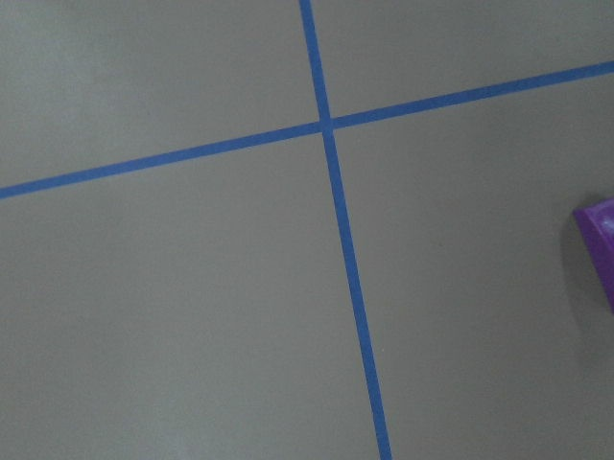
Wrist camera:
Q: Range to the surface at (126, 283)?
A) 20 centimeters
B) 42 centimeters
A: B
Q: At what distance from the camera does the surface at (371, 22) appear?
A) 41 centimeters
B) 28 centimeters
A: A
Q: What's the camera's distance to the surface at (181, 411)?
A) 60 centimeters
B) 28 centimeters
C) 41 centimeters
D) 19 centimeters
A: C
Q: Quick one: depth of the surface at (513, 408)?
A) 54 centimeters
B) 38 centimeters
A: B
